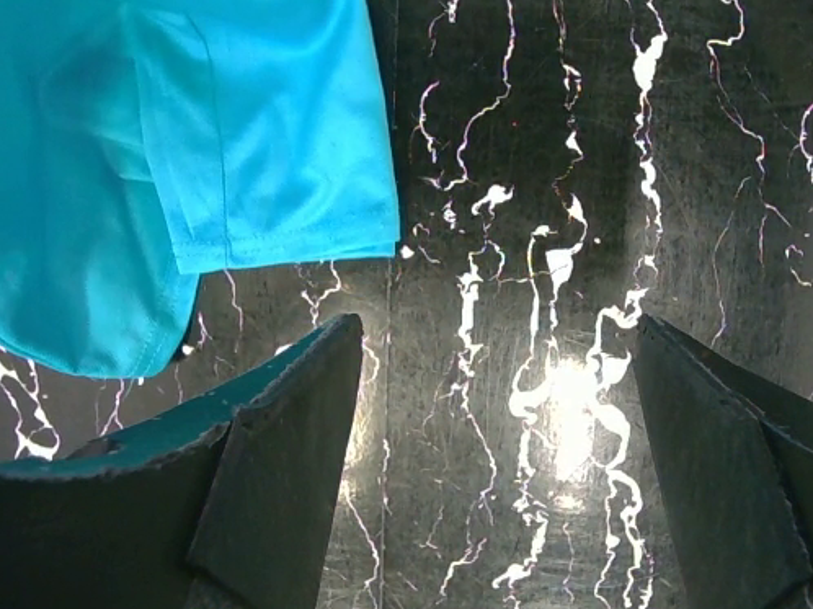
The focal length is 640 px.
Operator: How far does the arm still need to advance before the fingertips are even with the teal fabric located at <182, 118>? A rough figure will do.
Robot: 0.17 meters
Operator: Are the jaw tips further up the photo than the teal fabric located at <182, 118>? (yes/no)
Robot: no
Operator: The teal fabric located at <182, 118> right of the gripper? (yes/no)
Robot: no
